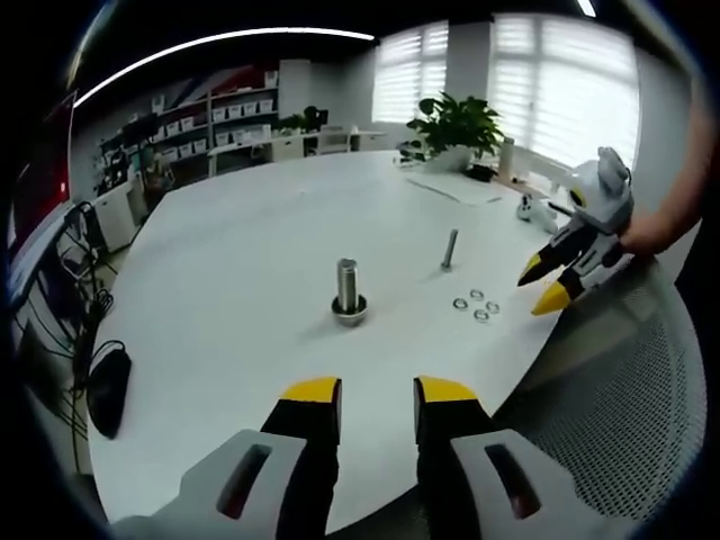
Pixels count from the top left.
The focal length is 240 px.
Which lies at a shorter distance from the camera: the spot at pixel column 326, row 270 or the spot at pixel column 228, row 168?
the spot at pixel column 326, row 270
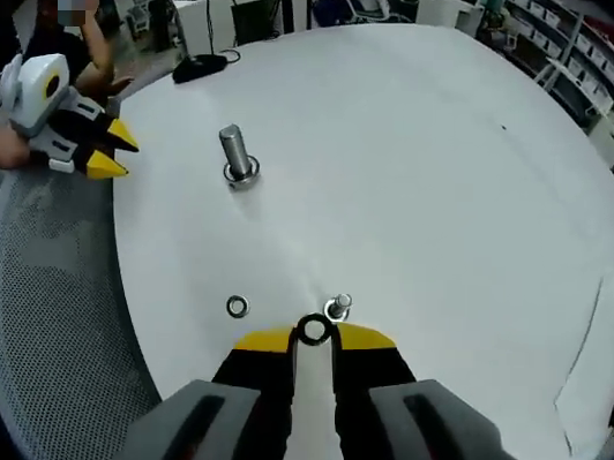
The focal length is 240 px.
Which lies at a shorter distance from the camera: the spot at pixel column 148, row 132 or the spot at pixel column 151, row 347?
the spot at pixel column 151, row 347
